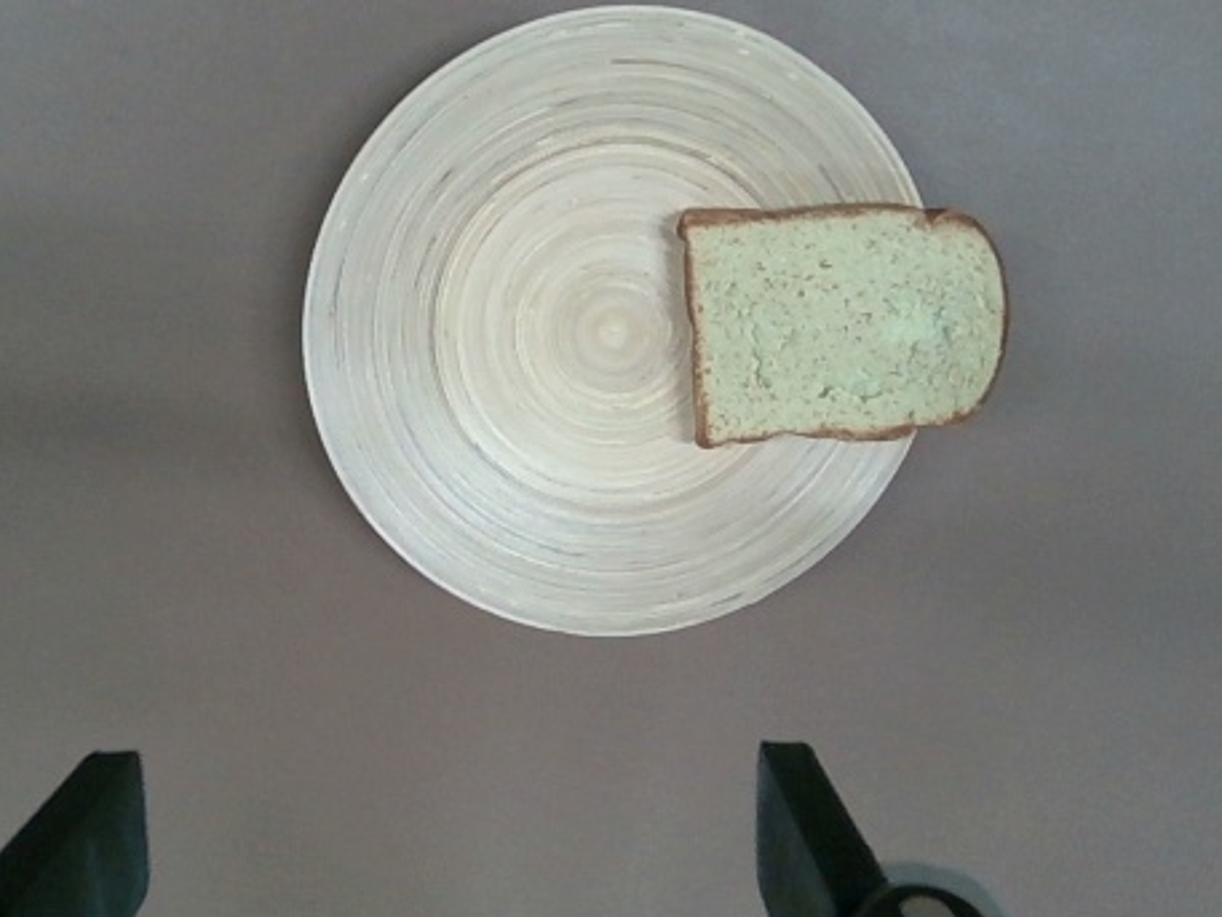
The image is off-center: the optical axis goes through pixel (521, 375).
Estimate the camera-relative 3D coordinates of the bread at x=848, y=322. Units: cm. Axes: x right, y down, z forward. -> (15.1, -2.5, 47.8)
